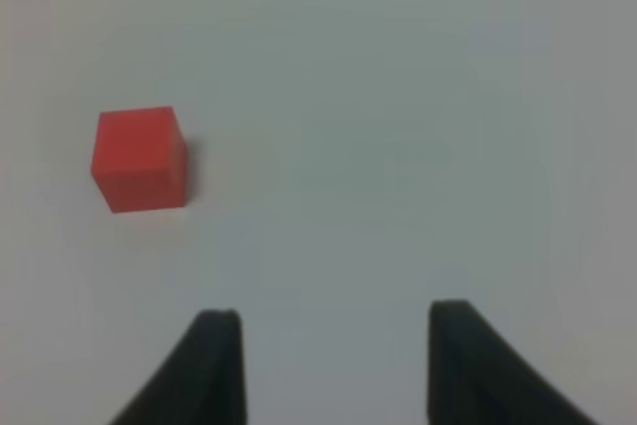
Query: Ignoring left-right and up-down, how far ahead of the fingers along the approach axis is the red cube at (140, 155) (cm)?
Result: 25.0 cm forward.
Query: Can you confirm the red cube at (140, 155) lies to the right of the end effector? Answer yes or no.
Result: No.
